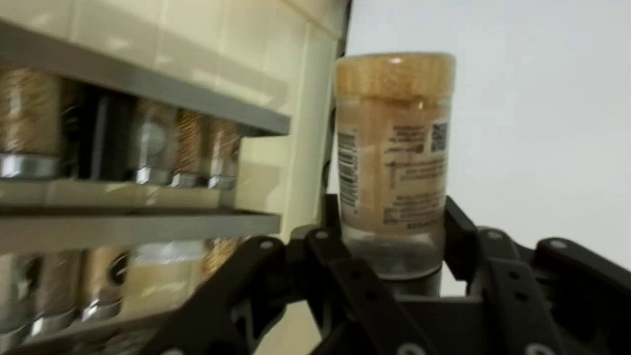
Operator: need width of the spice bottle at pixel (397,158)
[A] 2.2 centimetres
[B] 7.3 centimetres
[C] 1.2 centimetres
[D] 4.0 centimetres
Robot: [D] 4.0 centimetres
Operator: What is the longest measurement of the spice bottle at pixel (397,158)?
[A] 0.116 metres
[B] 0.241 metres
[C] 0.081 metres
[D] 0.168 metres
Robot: [C] 0.081 metres
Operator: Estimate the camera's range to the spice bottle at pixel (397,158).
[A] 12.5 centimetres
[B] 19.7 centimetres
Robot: [A] 12.5 centimetres
